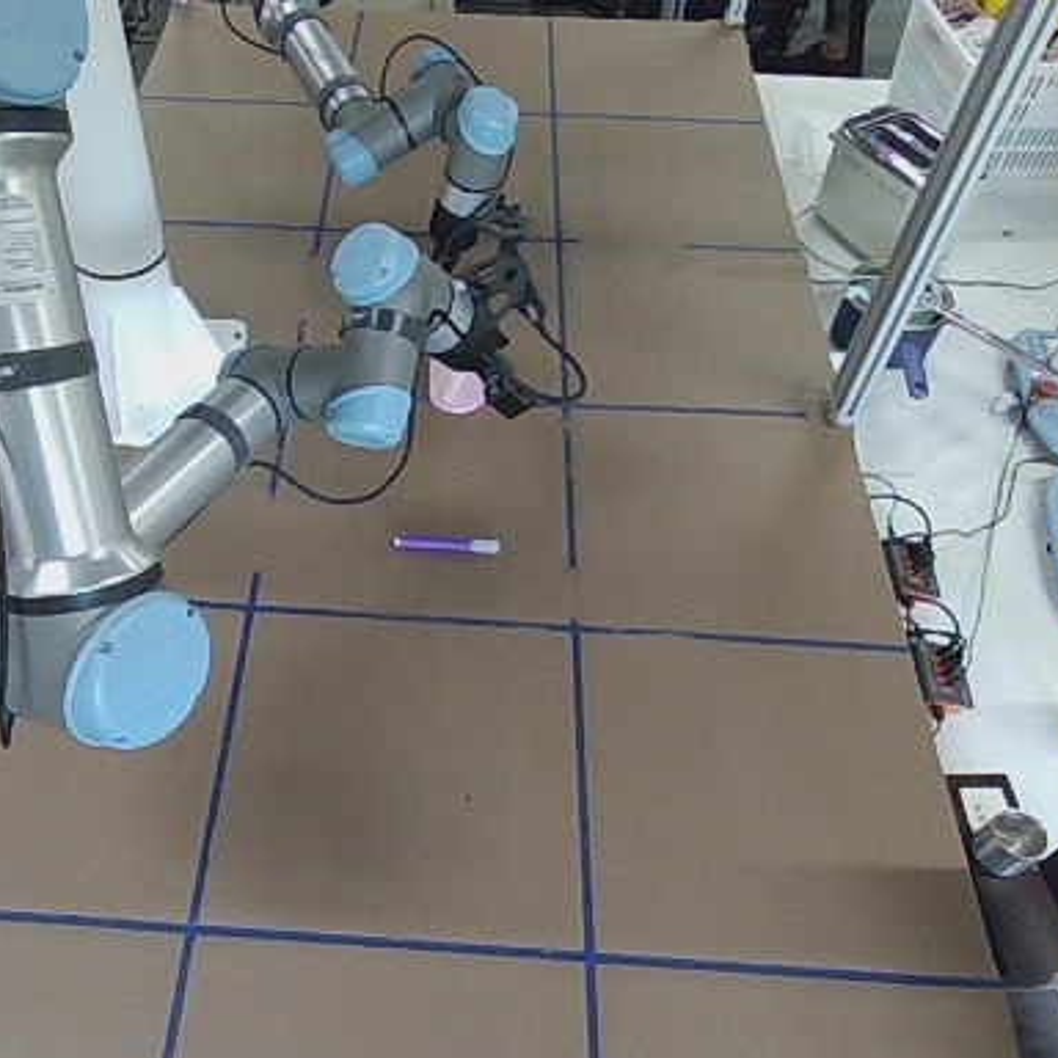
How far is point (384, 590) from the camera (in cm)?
127.3
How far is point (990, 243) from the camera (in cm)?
188.3
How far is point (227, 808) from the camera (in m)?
1.104
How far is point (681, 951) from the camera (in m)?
1.011
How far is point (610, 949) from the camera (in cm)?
101.5
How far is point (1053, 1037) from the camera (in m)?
1.036
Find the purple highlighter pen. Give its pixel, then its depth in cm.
(433, 544), 130.7 cm
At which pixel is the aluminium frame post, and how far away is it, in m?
(1020, 48), 1.015 m
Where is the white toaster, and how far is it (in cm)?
(880, 161), 176.9 cm
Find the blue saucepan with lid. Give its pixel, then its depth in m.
(918, 329), 1.642 m
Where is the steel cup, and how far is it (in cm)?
(1012, 844), 109.3 cm
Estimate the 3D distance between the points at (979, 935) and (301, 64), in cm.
140.5
